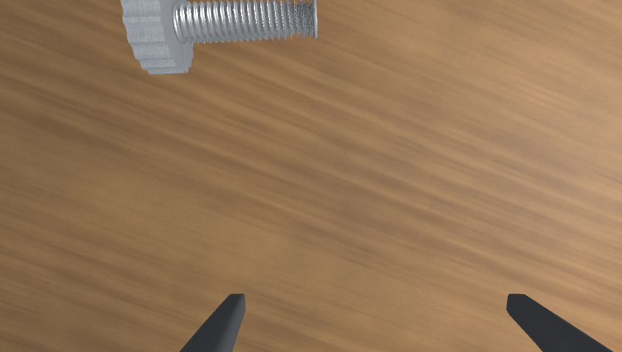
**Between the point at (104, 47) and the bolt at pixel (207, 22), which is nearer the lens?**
The bolt at pixel (207, 22) is nearer the lens.

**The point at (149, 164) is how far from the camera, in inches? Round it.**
Around 7 inches.

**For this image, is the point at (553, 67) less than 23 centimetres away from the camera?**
yes

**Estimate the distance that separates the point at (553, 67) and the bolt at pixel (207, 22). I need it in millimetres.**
~154 millimetres

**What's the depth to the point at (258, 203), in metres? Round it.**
0.18 metres from the camera.

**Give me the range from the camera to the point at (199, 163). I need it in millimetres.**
Somewhere near 177 millimetres.

